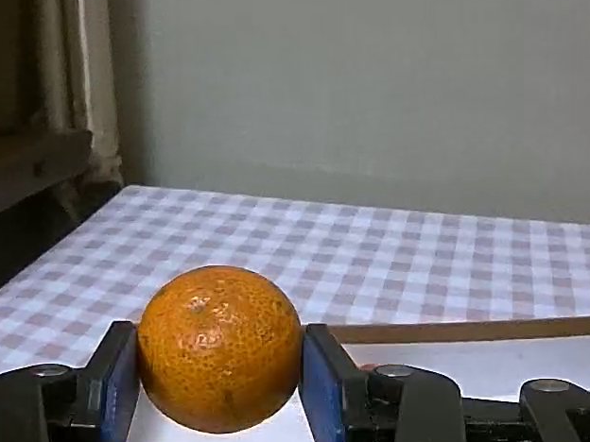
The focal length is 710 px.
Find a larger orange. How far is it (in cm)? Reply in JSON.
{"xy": [218, 337], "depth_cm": 13.9}
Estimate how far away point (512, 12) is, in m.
0.561
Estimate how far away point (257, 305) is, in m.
0.145
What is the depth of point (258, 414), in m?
0.140
